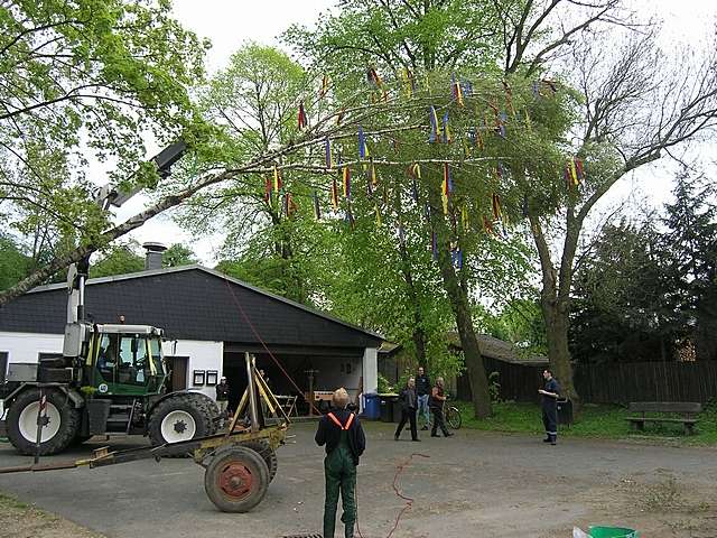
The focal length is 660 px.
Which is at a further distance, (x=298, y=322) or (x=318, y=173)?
(x=298, y=322)

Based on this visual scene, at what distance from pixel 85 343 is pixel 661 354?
17966mm

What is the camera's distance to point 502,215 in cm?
1392

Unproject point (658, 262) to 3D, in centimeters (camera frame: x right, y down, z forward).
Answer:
(933, -19, 2067)

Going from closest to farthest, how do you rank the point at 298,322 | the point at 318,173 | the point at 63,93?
the point at 63,93 → the point at 318,173 → the point at 298,322

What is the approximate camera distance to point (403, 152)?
14.2 meters

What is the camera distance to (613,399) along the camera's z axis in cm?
2289

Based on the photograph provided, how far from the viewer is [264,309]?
2348 centimetres

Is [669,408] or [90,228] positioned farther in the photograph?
[669,408]

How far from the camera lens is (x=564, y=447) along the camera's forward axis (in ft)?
50.6

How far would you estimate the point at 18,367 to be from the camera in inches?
564

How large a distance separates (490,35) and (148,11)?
1505 centimetres

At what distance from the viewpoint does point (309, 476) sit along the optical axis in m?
11.2

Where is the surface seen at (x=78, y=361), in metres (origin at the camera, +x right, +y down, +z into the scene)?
(-5.98, 1.98, 14.21)

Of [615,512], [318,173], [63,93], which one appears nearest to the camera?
[615,512]

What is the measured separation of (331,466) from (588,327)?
1859cm

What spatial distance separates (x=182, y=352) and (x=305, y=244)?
11634 millimetres

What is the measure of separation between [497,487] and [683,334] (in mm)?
13385

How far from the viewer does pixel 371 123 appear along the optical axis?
40.1ft

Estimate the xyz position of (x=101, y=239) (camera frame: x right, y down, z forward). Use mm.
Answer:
(-3672, -424, 9484)

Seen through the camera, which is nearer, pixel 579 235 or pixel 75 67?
pixel 75 67

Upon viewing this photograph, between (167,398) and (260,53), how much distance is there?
22.2 metres

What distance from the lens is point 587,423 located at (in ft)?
65.9
